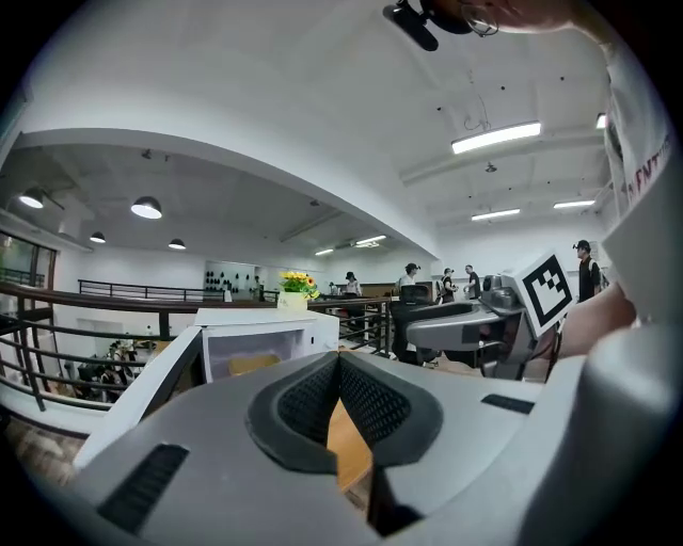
- Locate any container and estimate the distance from the camera (m).
= (252, 364), 0.45 m
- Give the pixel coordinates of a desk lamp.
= not in view
